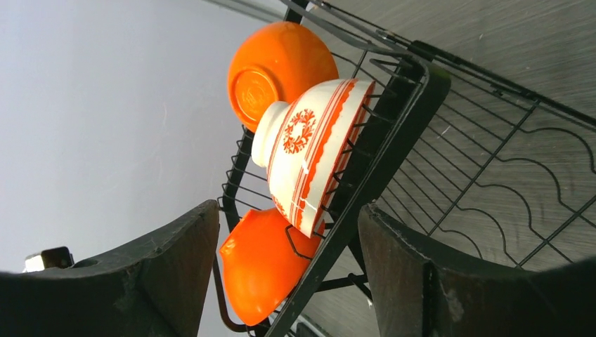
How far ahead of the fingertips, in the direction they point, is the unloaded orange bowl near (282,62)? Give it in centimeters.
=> about 14.5 centimeters
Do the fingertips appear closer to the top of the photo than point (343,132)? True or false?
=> false
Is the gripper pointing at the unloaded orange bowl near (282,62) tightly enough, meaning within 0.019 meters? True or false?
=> true
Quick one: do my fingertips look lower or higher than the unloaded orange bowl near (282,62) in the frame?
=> lower
